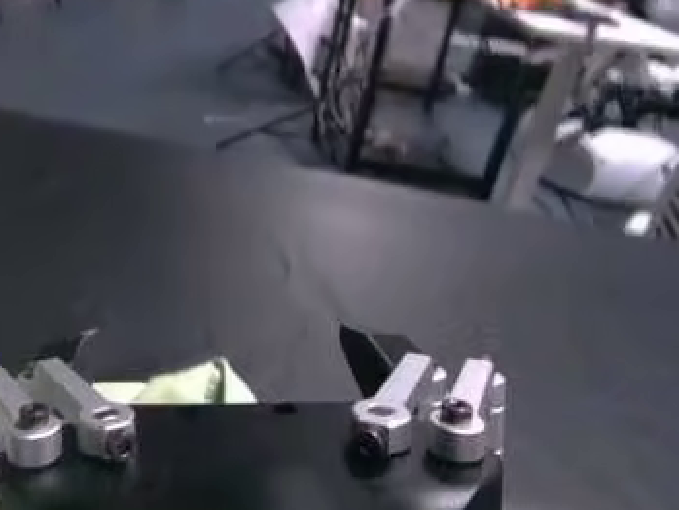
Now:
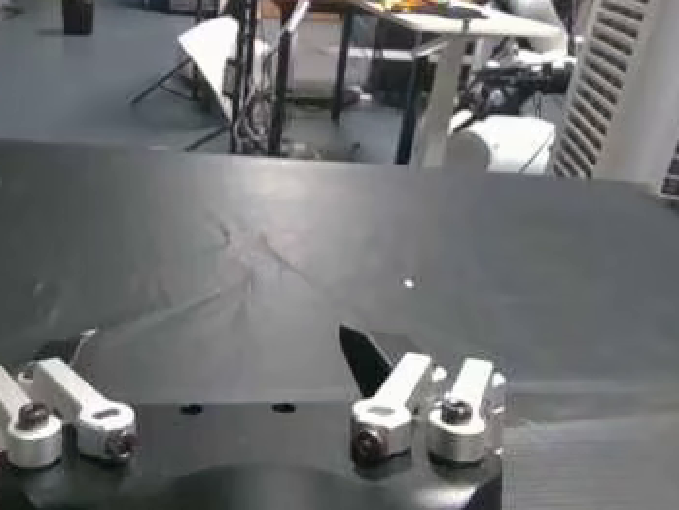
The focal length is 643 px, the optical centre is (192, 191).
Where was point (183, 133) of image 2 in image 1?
[267, 105]
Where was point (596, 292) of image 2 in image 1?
out of view
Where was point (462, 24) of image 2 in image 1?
[585, 30]
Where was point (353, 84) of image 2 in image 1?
[452, 73]
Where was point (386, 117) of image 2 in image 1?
[484, 112]
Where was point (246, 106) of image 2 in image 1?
[334, 88]
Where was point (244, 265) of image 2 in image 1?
[303, 314]
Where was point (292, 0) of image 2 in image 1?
out of view
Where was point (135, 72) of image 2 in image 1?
[225, 36]
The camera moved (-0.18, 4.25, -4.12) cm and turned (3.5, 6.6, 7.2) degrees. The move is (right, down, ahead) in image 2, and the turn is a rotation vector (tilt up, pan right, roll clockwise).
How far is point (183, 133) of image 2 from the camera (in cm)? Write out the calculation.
In image 1: (267, 105)
Lens distortion: small
With the camera's turn undone = (267, 105) rotated by (-3.5, -6.6, -7.2) degrees = (184, 141)
Disparity in y = 141 - 133 = 8 px, too small to triangulate
Estimated depth: about 310.2 cm
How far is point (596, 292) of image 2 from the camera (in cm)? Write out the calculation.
In image 1: out of view, so can't triangulate
Estimated depth: about 42.5 cm
